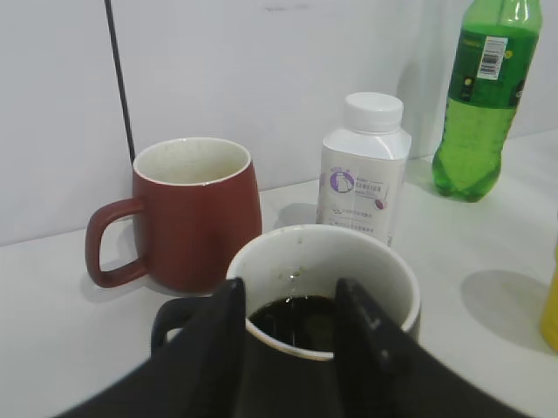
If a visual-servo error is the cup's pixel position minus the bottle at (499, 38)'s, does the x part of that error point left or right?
left
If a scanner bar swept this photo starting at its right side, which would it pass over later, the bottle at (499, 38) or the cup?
the cup
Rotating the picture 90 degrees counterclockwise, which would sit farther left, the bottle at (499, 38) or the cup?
the bottle
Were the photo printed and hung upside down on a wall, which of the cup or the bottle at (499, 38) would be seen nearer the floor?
the bottle
